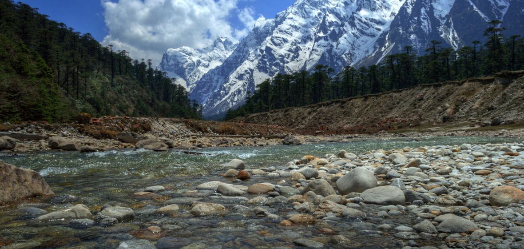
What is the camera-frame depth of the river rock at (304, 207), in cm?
475.8
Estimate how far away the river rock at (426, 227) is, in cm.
369.3
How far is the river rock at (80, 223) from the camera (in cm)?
382.2
